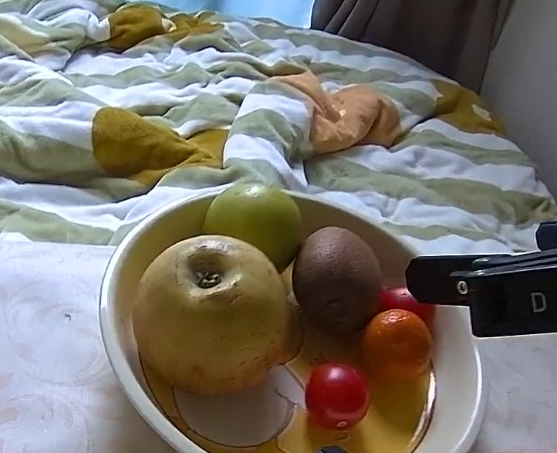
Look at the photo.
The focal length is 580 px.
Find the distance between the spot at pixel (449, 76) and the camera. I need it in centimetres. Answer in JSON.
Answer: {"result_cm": 147.4}
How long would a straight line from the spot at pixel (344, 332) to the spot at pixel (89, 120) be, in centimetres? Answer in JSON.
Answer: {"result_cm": 49.4}
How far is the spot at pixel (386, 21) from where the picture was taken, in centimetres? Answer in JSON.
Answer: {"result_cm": 137.7}
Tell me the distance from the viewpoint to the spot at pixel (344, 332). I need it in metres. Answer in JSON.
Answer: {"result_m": 0.302}
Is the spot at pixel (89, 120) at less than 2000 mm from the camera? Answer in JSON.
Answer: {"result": true}
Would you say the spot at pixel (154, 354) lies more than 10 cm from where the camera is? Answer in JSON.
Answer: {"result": true}
